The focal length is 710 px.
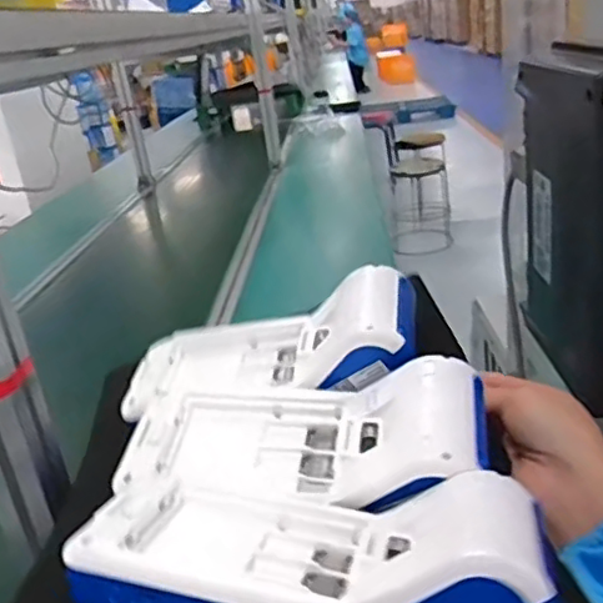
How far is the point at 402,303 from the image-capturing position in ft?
1.402

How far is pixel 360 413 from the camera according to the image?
37.9cm

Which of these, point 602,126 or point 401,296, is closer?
point 602,126

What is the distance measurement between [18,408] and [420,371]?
0.272m

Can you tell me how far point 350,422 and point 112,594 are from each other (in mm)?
149

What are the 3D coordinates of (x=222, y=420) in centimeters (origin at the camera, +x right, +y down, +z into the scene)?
(-4.5, 6.9, 40.8)

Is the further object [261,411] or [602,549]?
[261,411]

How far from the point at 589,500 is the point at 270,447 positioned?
16.9 centimetres

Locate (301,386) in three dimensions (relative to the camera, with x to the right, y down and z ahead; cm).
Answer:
(0.0, 5.0, 41.2)

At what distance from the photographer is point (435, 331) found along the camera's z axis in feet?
1.577

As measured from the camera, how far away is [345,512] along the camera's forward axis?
1.088 ft

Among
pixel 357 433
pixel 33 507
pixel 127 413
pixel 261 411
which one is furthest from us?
pixel 33 507

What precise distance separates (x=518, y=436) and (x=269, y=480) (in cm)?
13.5

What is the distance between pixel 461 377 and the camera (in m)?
0.364

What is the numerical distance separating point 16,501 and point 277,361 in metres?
0.208

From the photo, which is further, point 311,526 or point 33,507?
point 33,507

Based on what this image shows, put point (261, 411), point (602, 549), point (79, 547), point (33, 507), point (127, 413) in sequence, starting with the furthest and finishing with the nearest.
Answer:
point (33, 507) → point (127, 413) → point (261, 411) → point (602, 549) → point (79, 547)

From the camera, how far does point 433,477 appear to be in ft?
1.042

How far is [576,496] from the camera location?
13.77 inches

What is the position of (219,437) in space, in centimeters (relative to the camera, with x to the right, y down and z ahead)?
(-4.6, 7.7, 39.9)

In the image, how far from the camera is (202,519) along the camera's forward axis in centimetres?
32.5

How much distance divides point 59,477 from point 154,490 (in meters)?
0.207

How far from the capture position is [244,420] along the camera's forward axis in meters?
0.408
